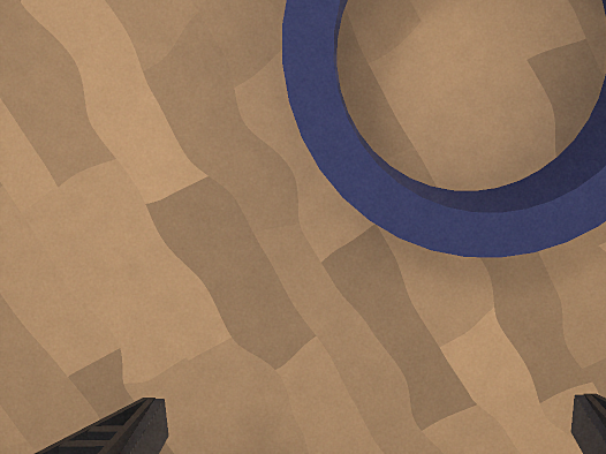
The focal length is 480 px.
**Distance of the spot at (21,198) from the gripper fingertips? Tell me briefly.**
About 113 millimetres straight-line.

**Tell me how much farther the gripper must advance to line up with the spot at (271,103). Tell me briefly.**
About 36 millimetres.

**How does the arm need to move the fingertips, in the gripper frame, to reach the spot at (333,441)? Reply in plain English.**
12 millimetres left, 38 millimetres down and 34 millimetres forward, relative to the hand.

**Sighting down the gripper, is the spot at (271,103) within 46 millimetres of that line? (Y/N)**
N

